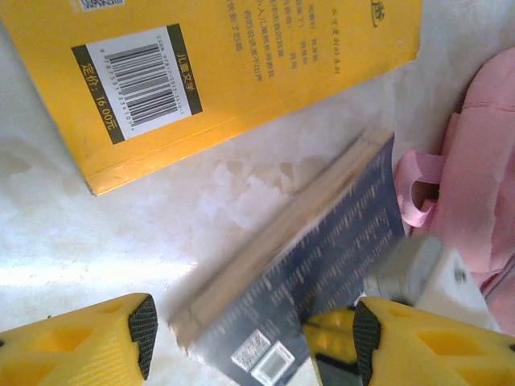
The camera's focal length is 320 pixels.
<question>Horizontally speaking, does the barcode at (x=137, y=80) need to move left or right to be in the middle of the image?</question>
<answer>right</answer>
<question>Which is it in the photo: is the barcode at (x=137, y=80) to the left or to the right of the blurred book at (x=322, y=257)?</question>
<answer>left</answer>
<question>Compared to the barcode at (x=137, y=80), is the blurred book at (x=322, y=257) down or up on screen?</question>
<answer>down</answer>
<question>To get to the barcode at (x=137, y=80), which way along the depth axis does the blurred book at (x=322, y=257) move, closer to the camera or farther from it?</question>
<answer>closer</answer>
